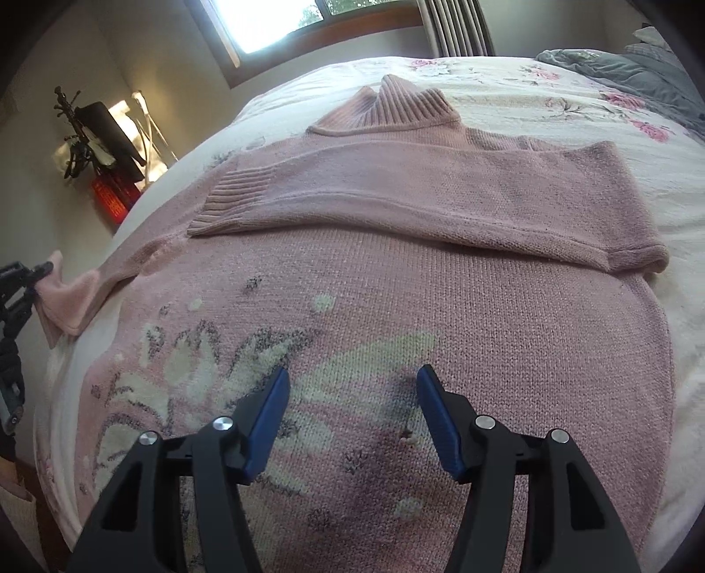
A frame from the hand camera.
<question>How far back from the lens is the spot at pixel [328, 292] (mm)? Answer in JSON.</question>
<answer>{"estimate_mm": 152}</answer>
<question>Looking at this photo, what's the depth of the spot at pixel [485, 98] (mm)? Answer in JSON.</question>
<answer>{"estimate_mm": 282}</answer>
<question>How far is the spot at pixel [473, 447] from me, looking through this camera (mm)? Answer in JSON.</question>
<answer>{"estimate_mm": 66}</answer>
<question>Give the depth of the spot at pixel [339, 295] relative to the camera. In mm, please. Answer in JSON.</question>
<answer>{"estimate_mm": 149}</answer>
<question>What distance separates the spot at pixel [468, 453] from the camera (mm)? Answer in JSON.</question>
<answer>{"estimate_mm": 64}</answer>
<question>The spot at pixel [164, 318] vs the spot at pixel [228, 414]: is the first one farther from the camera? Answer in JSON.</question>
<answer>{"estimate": true}</answer>
